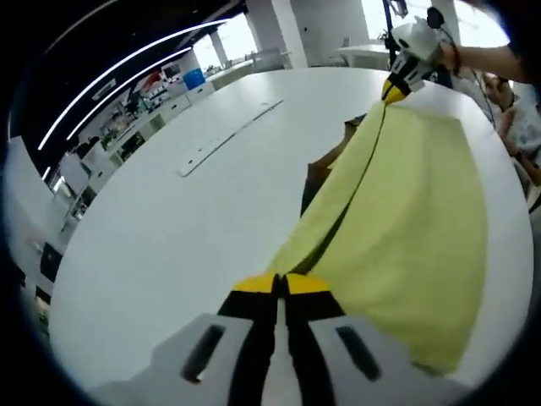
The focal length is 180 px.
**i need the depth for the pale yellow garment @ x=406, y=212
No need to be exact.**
13 centimetres.

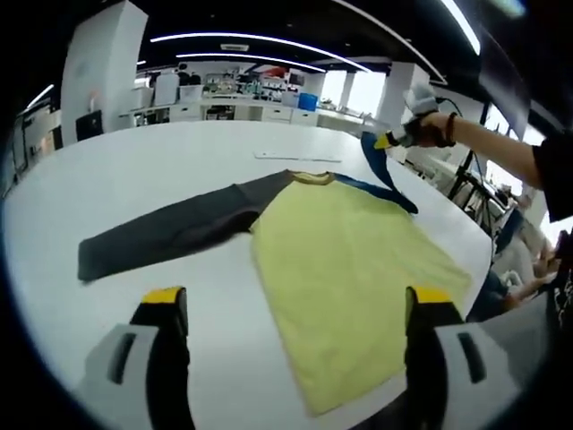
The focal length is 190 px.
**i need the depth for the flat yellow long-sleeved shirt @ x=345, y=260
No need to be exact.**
25 centimetres.

